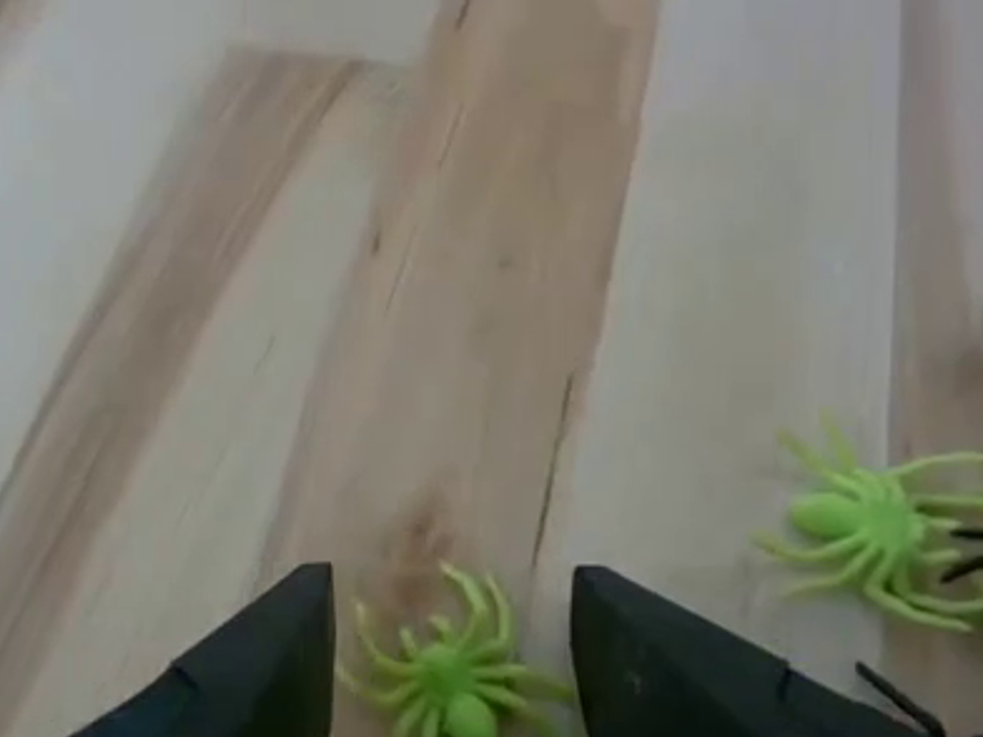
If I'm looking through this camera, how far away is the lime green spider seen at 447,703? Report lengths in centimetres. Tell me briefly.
Estimated at 10.7 cm.

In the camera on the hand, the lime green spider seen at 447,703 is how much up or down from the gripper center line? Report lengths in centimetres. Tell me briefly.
Just 1.1 cm down.

